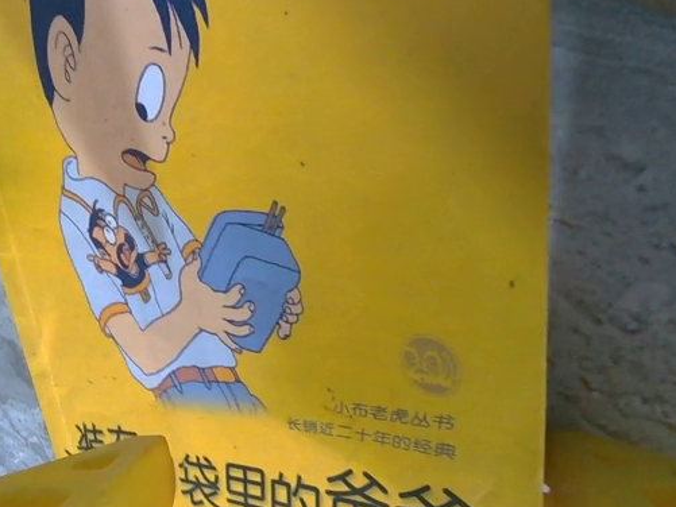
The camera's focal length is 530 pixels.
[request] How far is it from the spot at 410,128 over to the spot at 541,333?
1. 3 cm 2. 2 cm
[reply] 1. 3 cm
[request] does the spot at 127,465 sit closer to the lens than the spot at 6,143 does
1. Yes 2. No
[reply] 1. Yes
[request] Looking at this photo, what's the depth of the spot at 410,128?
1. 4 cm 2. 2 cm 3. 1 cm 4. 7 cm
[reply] 4. 7 cm
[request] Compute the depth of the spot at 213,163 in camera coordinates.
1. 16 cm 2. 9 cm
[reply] 2. 9 cm
